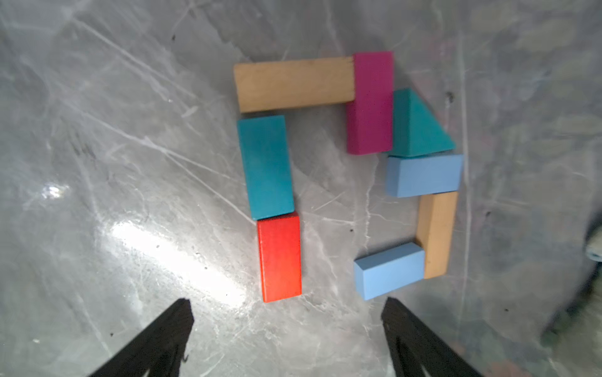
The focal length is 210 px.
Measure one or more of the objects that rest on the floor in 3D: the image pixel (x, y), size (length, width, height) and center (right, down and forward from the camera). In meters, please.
1. teal triangular block: [416, 132], [0.041, 0.040, 0.029], [0.081, -0.044, 0.156] m

